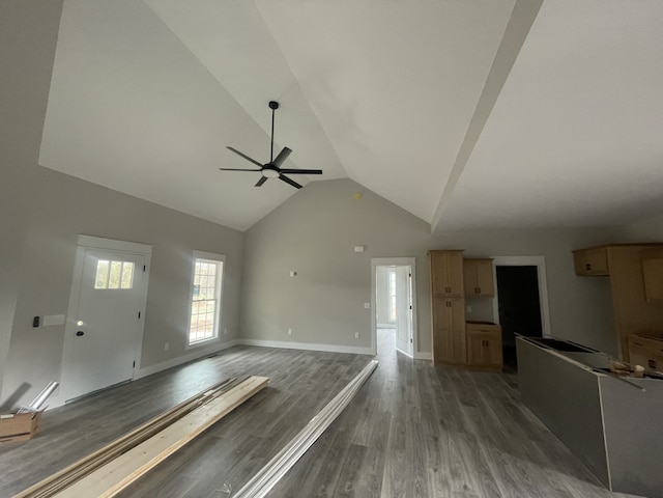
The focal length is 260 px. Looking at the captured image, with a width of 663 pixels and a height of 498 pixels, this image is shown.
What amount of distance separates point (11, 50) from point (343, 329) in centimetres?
590

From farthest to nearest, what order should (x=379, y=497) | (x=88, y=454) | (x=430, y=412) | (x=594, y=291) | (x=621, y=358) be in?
(x=594, y=291) → (x=621, y=358) → (x=430, y=412) → (x=88, y=454) → (x=379, y=497)

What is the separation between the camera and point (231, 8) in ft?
7.57

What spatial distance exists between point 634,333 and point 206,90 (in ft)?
23.4

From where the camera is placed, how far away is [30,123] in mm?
1209

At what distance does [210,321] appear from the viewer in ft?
19.7

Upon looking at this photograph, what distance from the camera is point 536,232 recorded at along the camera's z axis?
529 cm

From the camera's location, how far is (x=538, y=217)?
4395 millimetres

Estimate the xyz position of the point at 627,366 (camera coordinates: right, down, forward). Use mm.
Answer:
(2566, 1020, 2242)

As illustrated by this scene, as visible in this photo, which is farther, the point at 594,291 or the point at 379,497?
the point at 594,291

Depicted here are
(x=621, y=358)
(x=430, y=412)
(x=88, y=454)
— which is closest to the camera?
(x=88, y=454)

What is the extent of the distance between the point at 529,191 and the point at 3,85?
437 centimetres

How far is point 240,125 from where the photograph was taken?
4.03 m

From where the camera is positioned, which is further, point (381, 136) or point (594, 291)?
point (594, 291)

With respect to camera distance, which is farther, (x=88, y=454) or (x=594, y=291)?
(x=594, y=291)

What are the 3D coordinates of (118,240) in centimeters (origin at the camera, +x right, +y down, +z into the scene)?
(-325, -13, 394)

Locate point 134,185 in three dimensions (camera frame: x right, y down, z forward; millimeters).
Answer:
(-3081, -995, 4035)

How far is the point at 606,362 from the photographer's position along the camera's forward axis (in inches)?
106

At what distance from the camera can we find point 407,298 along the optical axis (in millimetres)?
6070

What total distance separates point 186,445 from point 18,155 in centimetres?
272

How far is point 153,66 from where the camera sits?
2773mm

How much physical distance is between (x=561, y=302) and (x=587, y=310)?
0.46m

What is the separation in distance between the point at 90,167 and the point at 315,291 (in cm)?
455
